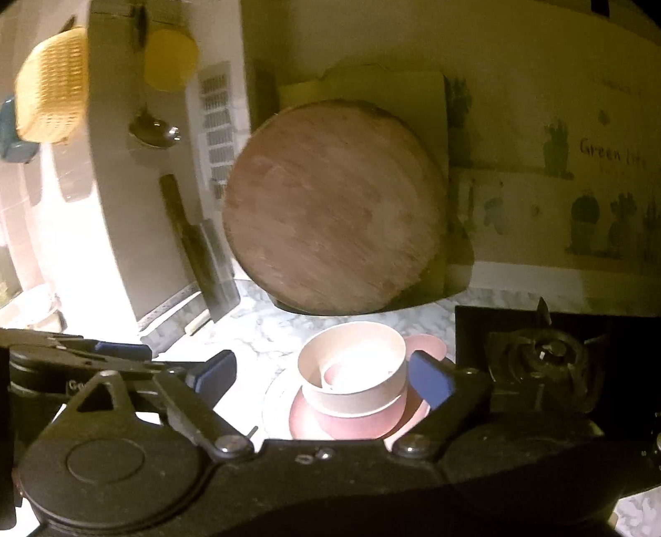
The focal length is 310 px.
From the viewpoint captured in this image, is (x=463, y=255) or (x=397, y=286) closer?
(x=397, y=286)

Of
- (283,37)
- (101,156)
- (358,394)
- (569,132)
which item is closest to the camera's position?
(358,394)

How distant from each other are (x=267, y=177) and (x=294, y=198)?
56 millimetres

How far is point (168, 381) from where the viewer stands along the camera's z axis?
0.080 m

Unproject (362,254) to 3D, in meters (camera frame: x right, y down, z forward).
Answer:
(0.054, -0.025, 0.526)

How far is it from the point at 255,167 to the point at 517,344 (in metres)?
0.485

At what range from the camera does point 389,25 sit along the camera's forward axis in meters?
0.467

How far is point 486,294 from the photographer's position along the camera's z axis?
0.604 meters

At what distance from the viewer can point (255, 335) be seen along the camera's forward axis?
54.4cm

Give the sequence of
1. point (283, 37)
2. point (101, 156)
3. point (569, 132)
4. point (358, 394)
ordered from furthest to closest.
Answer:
point (283, 37) > point (569, 132) > point (101, 156) > point (358, 394)

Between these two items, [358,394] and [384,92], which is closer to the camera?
[358,394]

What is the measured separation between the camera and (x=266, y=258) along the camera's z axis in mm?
540

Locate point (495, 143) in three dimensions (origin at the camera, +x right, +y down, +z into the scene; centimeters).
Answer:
(32.4, -24.7, 51.0)

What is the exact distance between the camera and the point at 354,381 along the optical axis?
1.051 ft

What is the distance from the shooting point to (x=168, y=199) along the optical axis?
500mm

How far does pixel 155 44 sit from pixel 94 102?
0.579 ft

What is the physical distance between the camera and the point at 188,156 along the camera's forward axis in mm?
551

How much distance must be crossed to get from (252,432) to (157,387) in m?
0.316

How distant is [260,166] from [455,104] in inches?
15.28

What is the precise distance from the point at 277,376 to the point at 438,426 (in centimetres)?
41.1

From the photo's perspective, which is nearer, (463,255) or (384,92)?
(384,92)

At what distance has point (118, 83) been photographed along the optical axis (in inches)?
13.84

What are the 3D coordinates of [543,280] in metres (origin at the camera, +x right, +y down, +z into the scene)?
(0.475, 0.022, 0.570)
